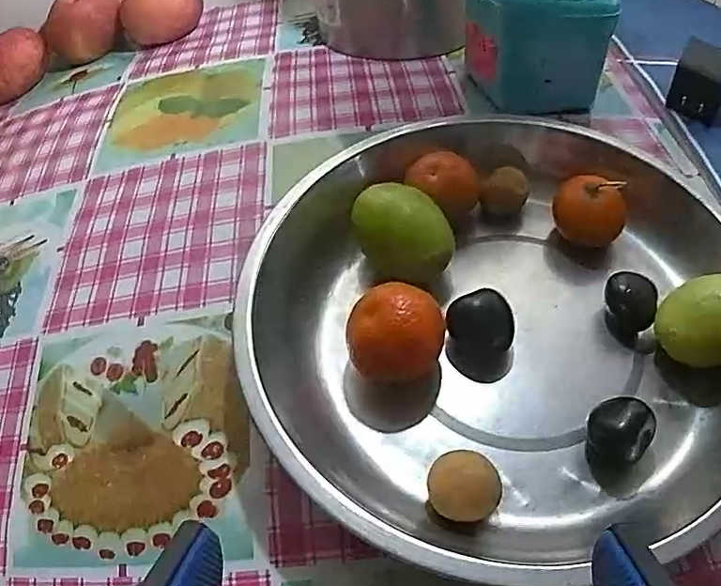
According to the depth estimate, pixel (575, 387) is 227 mm from the camera.
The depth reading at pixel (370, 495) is 199 mm.
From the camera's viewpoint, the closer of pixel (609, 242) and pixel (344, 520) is pixel (344, 520).
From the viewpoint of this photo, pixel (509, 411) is 223 mm away.
